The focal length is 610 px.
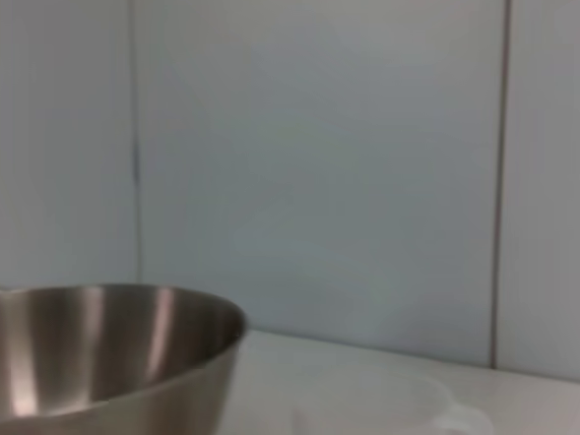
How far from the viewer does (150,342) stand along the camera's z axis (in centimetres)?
41.7

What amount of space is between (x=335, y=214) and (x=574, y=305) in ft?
0.71

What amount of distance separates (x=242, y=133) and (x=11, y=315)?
0.932 feet

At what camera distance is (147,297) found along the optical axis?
0.42 metres

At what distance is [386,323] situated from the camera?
573 millimetres

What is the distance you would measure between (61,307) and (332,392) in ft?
0.70

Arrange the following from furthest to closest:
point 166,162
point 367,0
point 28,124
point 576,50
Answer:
point 28,124 > point 166,162 > point 367,0 > point 576,50

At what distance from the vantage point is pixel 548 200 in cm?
48.8

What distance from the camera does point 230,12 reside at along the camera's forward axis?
1.989ft

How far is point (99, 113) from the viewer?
28.15 inches

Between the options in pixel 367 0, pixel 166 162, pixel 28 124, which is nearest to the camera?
pixel 367 0

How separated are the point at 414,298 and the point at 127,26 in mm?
420

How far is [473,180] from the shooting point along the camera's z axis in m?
0.51

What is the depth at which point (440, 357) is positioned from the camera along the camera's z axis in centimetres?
55.3

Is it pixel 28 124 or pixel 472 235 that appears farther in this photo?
pixel 28 124

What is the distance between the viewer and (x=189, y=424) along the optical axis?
28.9 cm

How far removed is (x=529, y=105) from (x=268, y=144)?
242 millimetres

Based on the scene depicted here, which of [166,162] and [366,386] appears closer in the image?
[366,386]

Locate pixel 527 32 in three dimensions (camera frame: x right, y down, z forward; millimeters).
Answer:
(184, -144, 477)

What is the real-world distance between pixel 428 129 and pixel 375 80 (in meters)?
0.06

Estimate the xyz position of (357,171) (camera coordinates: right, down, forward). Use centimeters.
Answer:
(6.1, -4.2, 56.2)

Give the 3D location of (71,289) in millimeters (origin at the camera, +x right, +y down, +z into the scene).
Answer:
(-149, 49, 429)

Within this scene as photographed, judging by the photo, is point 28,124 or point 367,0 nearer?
point 367,0
